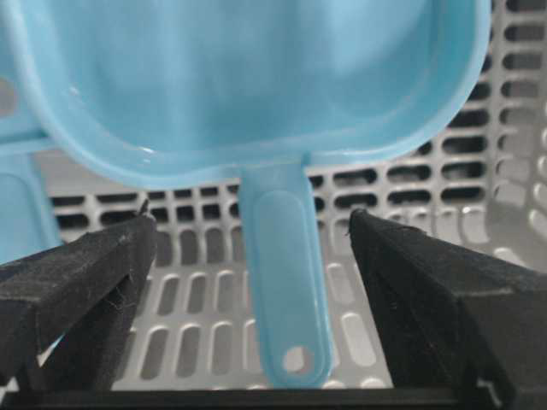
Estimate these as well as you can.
I need to know which is nearer the camera, point (x=106, y=211) or the point at (x=256, y=77).
the point at (x=256, y=77)
which of point (x=156, y=96) and point (x=394, y=179) does the camera see from farther away
point (x=394, y=179)
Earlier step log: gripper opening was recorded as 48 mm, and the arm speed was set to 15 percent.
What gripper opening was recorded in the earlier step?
The recorded gripper opening was 48 mm.
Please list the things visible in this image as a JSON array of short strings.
["light blue plastic object with a handle", "other light blue plastic items", "grey slotted surface", "dark gripper fingers"]
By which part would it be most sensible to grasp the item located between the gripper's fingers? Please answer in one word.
Handle
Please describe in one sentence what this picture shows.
The picture shows a dark two-fingered gripper positioned on either side of the handle of a light blue plastic object, which rests on a grey slotted surface.
